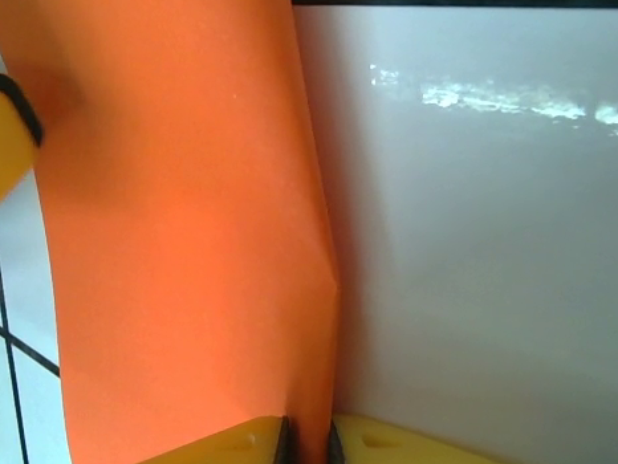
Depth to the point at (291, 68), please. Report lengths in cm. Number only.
7.6

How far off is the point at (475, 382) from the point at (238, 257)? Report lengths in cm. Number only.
4.3

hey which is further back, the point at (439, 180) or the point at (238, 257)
point at (238, 257)

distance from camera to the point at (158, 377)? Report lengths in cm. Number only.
11.4

